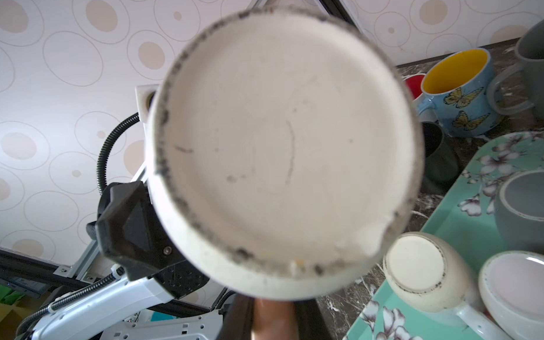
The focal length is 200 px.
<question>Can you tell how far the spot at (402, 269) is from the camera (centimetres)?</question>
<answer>24.5</answer>
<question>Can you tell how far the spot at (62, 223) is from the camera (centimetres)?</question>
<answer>51.0</answer>
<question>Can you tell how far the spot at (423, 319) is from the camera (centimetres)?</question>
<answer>27.4</answer>
